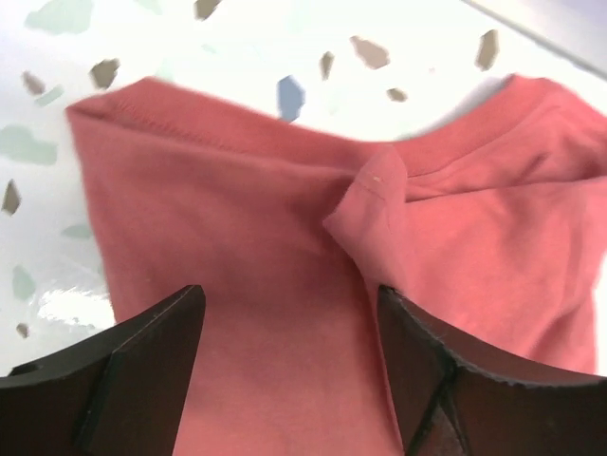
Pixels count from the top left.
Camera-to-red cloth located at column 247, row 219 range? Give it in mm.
156 mm.
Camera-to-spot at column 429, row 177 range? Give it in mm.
173 mm.
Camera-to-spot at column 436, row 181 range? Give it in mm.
174 mm.
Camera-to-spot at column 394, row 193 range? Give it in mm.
158 mm.
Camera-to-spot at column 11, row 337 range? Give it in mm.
150 mm.
